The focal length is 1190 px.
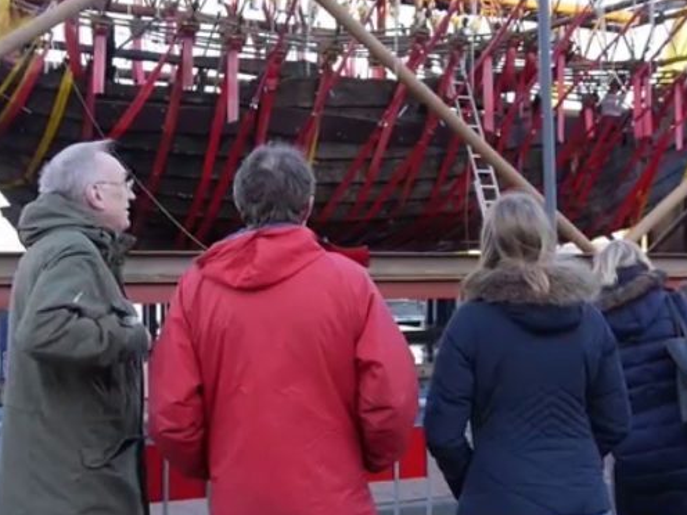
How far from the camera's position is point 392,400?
8.51ft

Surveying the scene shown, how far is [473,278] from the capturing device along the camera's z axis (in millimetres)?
2902

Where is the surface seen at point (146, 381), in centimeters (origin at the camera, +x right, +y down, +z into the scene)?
(-49, 31, 300)

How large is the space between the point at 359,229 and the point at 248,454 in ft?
31.6

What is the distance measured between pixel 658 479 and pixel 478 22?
8.83 m

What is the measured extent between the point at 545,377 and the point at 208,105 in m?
8.13

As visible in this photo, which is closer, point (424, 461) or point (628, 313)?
point (628, 313)

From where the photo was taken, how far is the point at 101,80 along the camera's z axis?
32.2 ft

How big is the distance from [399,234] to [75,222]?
10099mm

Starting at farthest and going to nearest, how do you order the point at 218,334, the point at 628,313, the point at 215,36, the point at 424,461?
1. the point at 215,36
2. the point at 424,461
3. the point at 628,313
4. the point at 218,334

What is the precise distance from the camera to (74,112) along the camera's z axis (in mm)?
10322

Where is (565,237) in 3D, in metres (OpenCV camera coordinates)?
(1.58, -0.14, 8.43)

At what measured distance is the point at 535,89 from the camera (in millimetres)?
11705

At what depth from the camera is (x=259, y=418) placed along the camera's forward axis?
8.50ft

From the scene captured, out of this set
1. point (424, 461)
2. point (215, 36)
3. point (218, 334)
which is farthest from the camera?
point (215, 36)

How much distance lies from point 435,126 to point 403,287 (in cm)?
377

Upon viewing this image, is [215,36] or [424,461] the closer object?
[424,461]

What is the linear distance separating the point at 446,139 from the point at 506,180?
3571 millimetres

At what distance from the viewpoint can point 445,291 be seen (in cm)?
835

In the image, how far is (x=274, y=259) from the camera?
8.54ft

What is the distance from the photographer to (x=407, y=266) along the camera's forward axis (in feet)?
27.2

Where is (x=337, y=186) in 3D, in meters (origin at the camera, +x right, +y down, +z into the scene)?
(-0.06, -0.69, 11.48)

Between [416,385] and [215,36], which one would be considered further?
[215,36]
